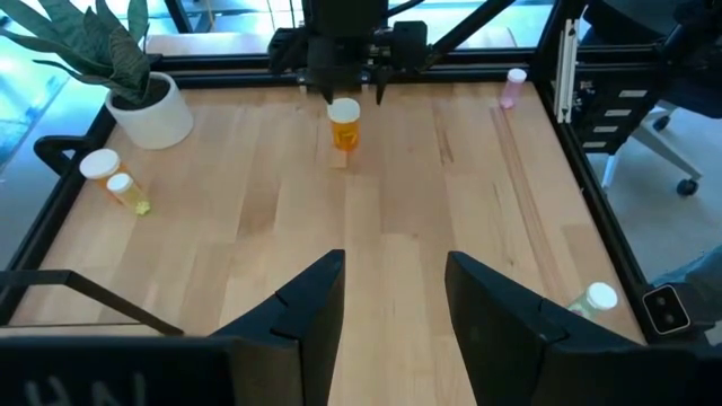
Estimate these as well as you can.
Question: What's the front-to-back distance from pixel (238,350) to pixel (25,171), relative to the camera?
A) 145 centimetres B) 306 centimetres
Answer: A)

